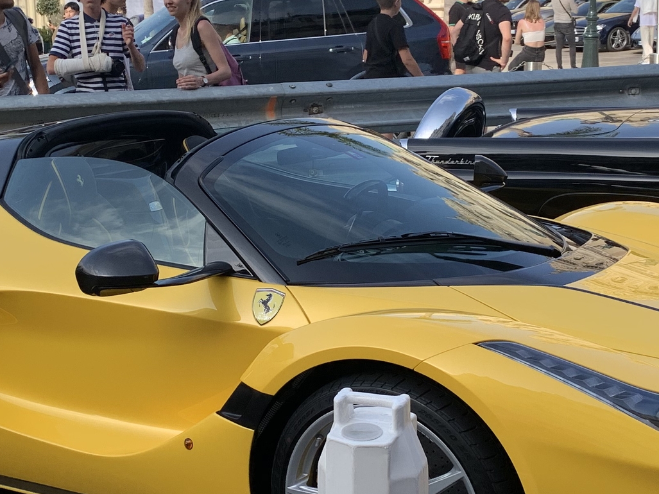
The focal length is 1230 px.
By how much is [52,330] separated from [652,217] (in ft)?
6.97

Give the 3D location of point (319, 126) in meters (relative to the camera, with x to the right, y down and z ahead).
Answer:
(-0.03, -0.38, 3.91)

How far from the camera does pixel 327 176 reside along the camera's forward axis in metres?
3.57

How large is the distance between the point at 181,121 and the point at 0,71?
3702 millimetres

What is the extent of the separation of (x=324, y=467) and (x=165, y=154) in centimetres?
178

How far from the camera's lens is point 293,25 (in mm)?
11844

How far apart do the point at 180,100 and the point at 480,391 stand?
4.19 m

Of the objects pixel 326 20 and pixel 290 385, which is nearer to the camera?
pixel 290 385

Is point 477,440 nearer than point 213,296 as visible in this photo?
Yes

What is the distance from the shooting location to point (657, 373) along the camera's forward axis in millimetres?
2708

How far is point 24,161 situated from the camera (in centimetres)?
374

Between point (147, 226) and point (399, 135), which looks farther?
point (399, 135)

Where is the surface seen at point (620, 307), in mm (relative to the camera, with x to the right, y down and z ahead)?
(729, 152, 3080)

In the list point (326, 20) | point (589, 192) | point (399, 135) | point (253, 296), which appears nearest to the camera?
point (253, 296)

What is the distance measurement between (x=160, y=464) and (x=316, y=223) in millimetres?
771

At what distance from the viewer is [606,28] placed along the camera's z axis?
2969cm

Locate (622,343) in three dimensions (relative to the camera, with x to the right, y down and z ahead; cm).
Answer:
(68, 22, 284)

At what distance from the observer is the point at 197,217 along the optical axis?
3.35 m

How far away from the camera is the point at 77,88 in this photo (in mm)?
7368

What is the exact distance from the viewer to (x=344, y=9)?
1193 centimetres

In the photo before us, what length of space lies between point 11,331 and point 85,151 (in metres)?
0.59

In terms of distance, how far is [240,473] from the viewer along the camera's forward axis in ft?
9.78

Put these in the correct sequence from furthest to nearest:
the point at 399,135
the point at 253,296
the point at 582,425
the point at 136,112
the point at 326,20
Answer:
the point at 326,20 → the point at 399,135 → the point at 136,112 → the point at 253,296 → the point at 582,425
